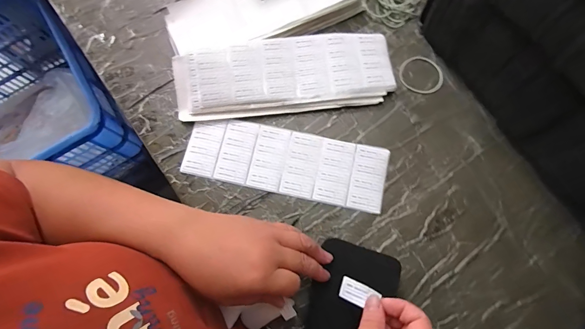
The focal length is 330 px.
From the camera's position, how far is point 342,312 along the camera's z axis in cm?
36.8

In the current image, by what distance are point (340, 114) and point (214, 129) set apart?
0.546ft

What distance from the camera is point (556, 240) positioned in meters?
0.386

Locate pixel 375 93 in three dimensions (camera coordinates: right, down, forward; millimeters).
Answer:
(109, -92, 426)

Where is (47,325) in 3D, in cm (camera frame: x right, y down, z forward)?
(-15.2, 10.0, 20.3)

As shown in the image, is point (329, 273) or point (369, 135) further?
point (369, 135)

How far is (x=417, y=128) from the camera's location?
0.427 m

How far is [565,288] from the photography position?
1.215ft

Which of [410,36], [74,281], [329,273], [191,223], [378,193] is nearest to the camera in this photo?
[74,281]

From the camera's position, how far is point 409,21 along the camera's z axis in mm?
463

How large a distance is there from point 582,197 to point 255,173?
372 millimetres

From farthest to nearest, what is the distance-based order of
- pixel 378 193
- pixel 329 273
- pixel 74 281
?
pixel 378 193
pixel 329 273
pixel 74 281

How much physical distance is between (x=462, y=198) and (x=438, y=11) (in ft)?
0.772

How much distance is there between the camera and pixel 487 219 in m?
0.396

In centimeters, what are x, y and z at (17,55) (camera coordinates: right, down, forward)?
(-69.3, -27.5, 82.5)

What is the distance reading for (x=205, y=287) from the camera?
0.925 ft

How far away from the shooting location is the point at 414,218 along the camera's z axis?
40.0 cm

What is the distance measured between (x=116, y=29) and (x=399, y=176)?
17.31 inches

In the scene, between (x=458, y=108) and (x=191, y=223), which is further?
(x=458, y=108)

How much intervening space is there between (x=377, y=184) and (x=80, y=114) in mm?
823

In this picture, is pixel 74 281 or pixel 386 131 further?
pixel 386 131

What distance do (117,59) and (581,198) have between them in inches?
23.64

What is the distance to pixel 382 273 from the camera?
35.7cm
